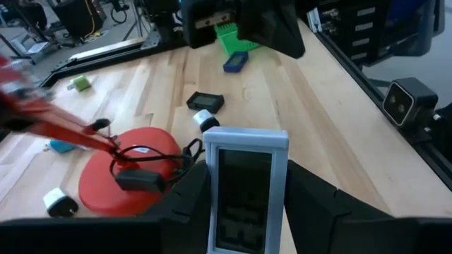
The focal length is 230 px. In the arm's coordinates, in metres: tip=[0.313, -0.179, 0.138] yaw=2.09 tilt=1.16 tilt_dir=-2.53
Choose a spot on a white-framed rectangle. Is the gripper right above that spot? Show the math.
White-framed rectangle: pixel (224, 138)
Going straight down, the gripper lands at: (249, 169)
Error right in the picture ~ -0.006 m
Error up in the picture ~ -0.004 m
Picture right, in the arm's axes = (cos(yaw), sin(yaw)) = (cos(2.09), sin(2.09)) = (-0.496, 0.868)
Picture up, in the arm's axes = (-sin(yaw), cos(yaw)) = (-0.868, -0.496)
Move = error right * picture right + error up * picture up = -0.006 * (-0.496, 0.868) + (-0.004) * (-0.868, -0.496) = (0.006, -0.003) m
Target = tip + move = (0.313, -0.179) + (0.006, -0.003) = (0.319, -0.182) m
Length of the move = sqrt(0.006**2 + (-0.003)**2) = 0.007 m
Lined up (within 0.02 m)? 0.007 < 0.02, so yes
